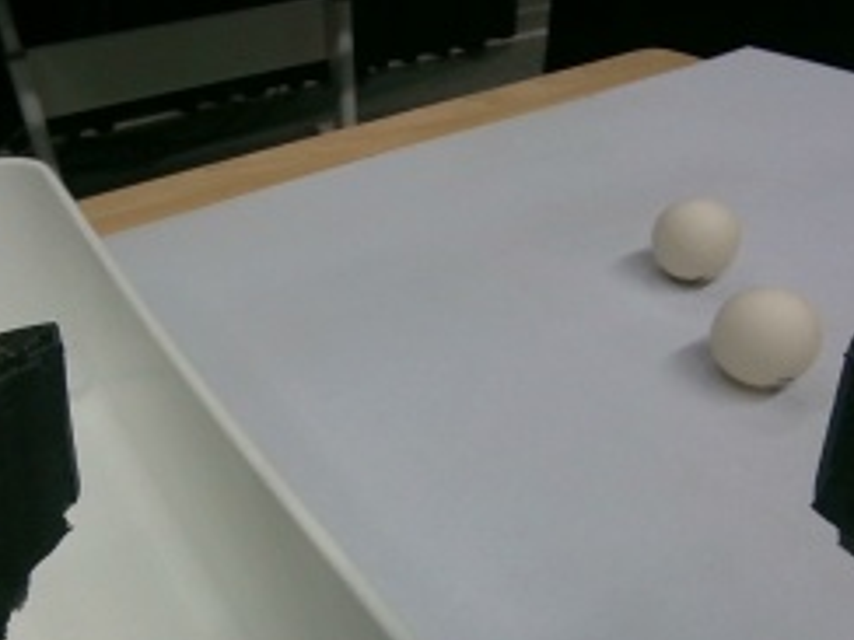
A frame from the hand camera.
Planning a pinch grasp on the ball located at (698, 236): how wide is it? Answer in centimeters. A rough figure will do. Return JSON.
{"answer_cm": 4}
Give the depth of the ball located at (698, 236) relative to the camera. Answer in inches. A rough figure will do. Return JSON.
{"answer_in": 14}
